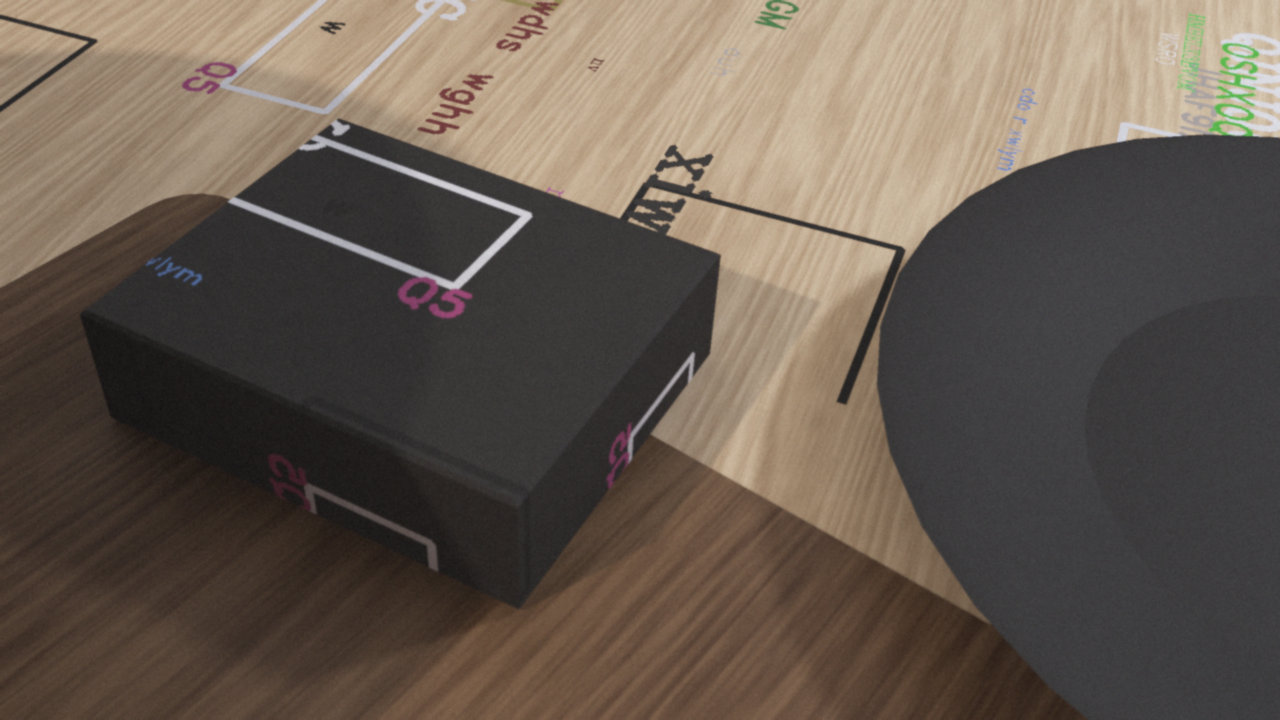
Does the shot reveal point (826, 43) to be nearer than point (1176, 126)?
No

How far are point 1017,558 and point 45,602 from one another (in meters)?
0.158

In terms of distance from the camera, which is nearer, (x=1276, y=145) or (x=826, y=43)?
(x=1276, y=145)

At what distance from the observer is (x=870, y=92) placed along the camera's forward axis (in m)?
0.353

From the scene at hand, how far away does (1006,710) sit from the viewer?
0.709 feet

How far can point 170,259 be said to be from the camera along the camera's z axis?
0.810 feet

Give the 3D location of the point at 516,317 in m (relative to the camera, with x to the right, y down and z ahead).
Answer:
(-0.022, -0.007, 0.239)

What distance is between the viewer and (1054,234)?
0.945 ft

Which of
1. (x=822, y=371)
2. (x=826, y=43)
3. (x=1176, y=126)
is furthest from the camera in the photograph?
(x=826, y=43)

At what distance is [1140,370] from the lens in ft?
0.890

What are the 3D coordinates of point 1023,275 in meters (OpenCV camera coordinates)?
(0.078, -0.017, 0.279)

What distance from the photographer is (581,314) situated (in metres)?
0.241

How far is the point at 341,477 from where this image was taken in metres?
0.227

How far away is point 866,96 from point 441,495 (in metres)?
0.185

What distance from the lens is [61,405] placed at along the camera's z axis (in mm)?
256

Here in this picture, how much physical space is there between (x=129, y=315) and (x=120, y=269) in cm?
5.6

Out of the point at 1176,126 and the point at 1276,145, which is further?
the point at 1176,126

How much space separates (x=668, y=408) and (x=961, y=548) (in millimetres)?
66

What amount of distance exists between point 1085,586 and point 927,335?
0.058m

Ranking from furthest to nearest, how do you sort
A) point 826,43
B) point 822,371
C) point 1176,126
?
point 826,43 > point 1176,126 > point 822,371

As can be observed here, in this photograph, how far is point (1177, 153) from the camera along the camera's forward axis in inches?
12.08

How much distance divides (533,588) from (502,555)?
0.042 feet

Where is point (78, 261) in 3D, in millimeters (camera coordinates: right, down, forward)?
(-118, -21, 287)
